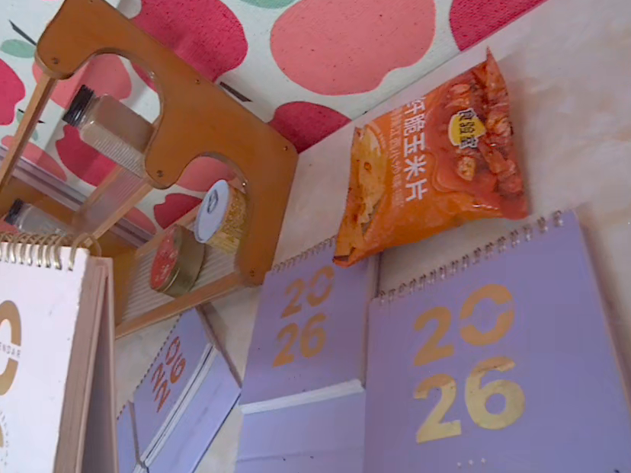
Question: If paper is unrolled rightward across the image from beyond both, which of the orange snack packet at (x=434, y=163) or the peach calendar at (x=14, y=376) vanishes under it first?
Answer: the peach calendar

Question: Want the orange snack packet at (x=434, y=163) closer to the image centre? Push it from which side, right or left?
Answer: right

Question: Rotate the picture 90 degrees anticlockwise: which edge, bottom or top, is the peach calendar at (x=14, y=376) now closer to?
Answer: bottom

